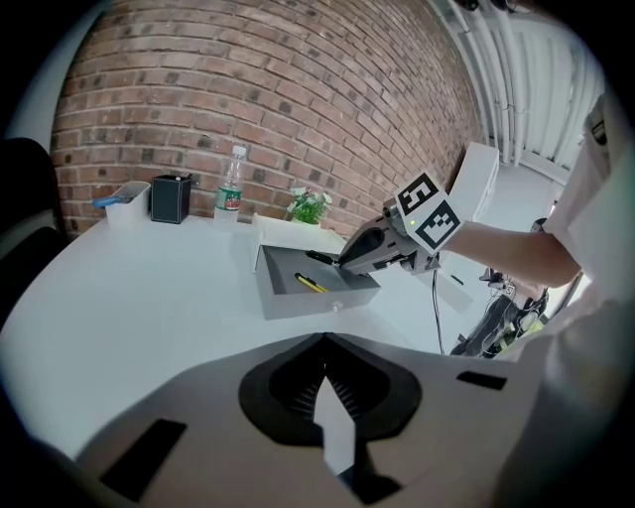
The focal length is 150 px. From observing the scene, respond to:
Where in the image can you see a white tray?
(125, 208)

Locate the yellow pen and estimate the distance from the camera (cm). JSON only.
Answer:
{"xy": [312, 282], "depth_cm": 30.3}

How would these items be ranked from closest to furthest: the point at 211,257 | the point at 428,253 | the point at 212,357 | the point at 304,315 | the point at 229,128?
the point at 212,357 < the point at 428,253 < the point at 304,315 < the point at 211,257 < the point at 229,128

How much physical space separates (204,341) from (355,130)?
742mm

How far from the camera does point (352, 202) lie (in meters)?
0.673

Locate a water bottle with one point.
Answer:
(229, 186)

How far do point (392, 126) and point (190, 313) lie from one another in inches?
36.35

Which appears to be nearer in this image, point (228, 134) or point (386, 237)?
point (386, 237)

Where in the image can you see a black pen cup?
[171, 198]

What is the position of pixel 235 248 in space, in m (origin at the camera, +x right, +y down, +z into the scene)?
(-0.206, -0.019, 0.334)

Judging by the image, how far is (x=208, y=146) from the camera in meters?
0.315

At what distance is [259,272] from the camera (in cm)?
25.5

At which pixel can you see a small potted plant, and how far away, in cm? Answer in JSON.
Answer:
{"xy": [310, 206], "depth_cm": 45.6}

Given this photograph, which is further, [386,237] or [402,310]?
[402,310]

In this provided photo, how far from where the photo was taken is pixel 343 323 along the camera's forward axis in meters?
0.258

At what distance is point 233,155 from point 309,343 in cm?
43.2

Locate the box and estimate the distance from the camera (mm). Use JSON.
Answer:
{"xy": [299, 297], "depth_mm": 202}

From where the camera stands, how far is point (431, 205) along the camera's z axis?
0.460 ft

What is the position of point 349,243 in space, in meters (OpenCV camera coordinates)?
(0.053, -0.023, 0.268)

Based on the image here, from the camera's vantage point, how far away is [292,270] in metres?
0.328

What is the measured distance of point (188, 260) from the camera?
0.769ft

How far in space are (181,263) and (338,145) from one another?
1.997 feet

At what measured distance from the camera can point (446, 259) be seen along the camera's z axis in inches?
39.18
